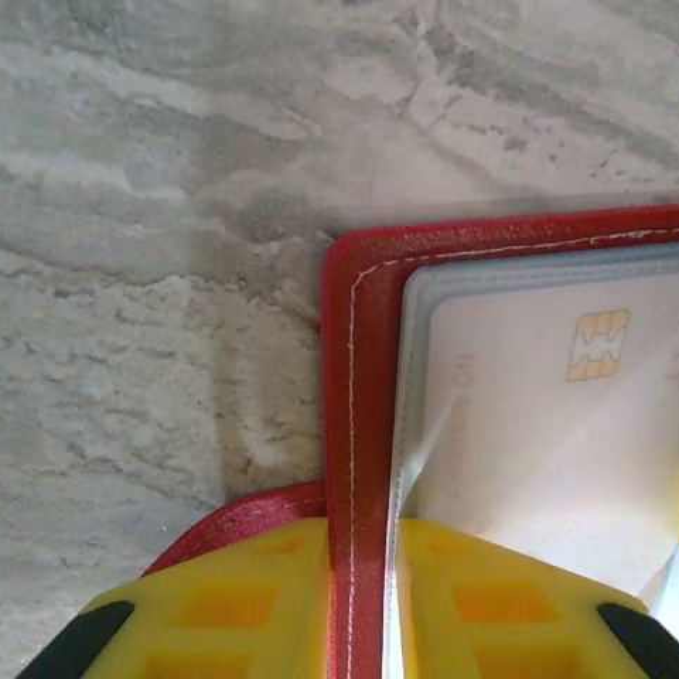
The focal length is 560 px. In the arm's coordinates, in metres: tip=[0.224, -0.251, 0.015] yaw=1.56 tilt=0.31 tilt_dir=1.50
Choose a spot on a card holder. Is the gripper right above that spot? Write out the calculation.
Card holder: pixel (357, 426)
Going straight down, the gripper lands at: (364, 549)
Gap right in the image ≈ -0.001 m
Gap up in the image ≈ 0.026 m
Image right, in the arm's axes = (cos(yaw), sin(yaw)) = (cos(1.56), sin(1.56)) = (0.011, 1.000)
Image up, in the arm's axes = (-sin(yaw), cos(yaw)) = (-1.000, 0.011)
Move = gap right × image right + gap up × image up = -0.001 × (0.011, 1.000) + 0.026 × (-1.000, 0.011) = (-0.026, -0.001) m
New position = tip + move = (0.224, -0.251) + (-0.026, -0.001) = (0.198, -0.252) m
Length of the move = √((-0.026)² + (-0.001)²) = 0.026 m
Lined up (within 0.02 m)? 0.026 ≥ 0.02, so no
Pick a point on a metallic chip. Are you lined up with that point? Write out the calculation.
Metallic chip: pixel (597, 347)
Going straight down, the gripper lands at: (364, 549)
Gap right in the image ≈ 0.036 m
Gap up in the image ≈ 0.034 m
Image right, in the arm's axes = (cos(yaw), sin(yaw)) = (cos(1.56), sin(1.56)) = (0.011, 1.000)
Image up, in the arm's axes = (-sin(yaw), cos(yaw)) = (-1.000, 0.011)
Move = gap right × image right + gap up × image up = 0.036 × (0.011, 1.000) + 0.034 × (-1.000, 0.011) = (-0.034, 0.036) m
New position = tip + move = (0.224, -0.251) + (-0.034, 0.036) = (0.190, -0.215) m
Length of the move = √((-0.034)² + 0.036²) = 0.050 m
Lined up (within 0.02 m)? 0.050 ≥ 0.02, so no
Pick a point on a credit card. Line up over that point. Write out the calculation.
Credit card: pixel (562, 453)
Going straight down, the gripper lands at: (364, 549)
Gap right in the image ≈ 0.033 m
Gap up in the image ≈ 0.015 m
Image right, in the arm's axes = (cos(yaw), sin(yaw)) = (cos(1.56), sin(1.56)) = (0.011, 1.000)
Image up, in the arm's axes = (-sin(yaw), cos(yaw)) = (-1.000, 0.011)
Move = gap right × image right + gap up × image up = 0.033 × (0.011, 1.000) + 0.015 × (-1.000, 0.011) = (-0.015, 0.033) m
New position = tip + move = (0.224, -0.251) + (-0.015, 0.033) = (0.209, -0.218) m
Length of the move = √((-0.015)² + 0.033²) = 0.036 m
Lined up before the move (within 0.02 m)? 0.036 ≥ 0.02, so no
